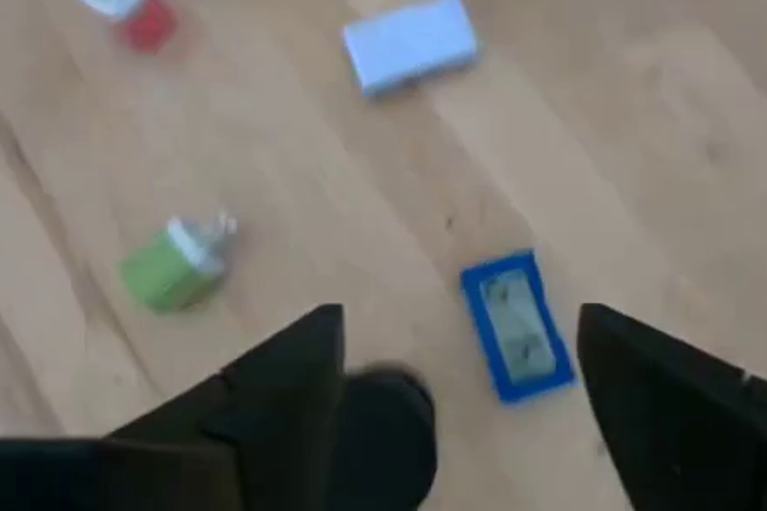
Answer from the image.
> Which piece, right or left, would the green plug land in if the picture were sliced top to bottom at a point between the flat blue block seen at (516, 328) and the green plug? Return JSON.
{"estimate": "left"}
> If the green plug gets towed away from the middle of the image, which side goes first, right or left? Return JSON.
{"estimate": "left"}
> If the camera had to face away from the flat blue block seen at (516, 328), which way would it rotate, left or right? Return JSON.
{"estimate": "left"}
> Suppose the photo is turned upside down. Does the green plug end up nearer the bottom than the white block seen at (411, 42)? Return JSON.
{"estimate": "no"}
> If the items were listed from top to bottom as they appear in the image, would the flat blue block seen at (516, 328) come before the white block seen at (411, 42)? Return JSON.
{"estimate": "no"}
